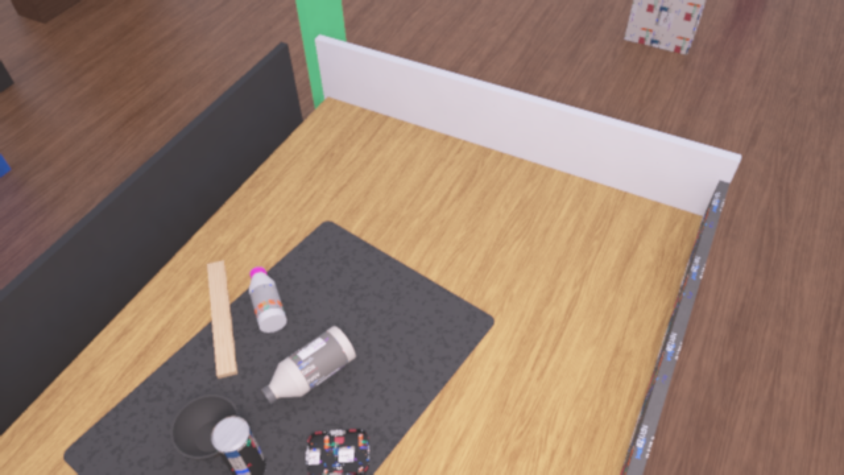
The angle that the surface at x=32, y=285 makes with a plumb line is 0°.
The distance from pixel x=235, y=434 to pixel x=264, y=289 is 13 in.
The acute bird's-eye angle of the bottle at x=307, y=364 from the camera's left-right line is 40°.
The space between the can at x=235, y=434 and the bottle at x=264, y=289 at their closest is 9 in.
